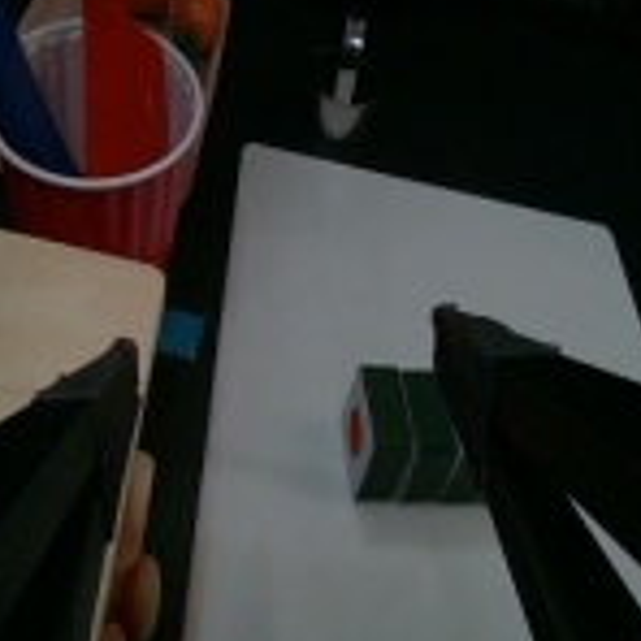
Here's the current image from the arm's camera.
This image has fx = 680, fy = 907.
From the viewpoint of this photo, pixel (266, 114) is 513 millimeters away.
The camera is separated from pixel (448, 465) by 348 millimeters.
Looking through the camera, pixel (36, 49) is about 318 millimeters away.
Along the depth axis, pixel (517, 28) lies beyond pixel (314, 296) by 228 millimeters.
